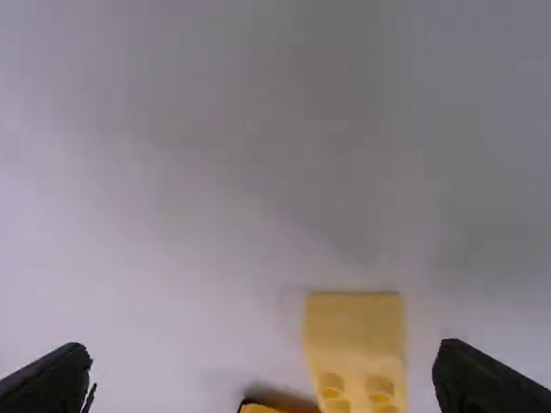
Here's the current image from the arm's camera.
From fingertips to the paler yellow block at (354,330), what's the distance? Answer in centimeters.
about 3.9 cm
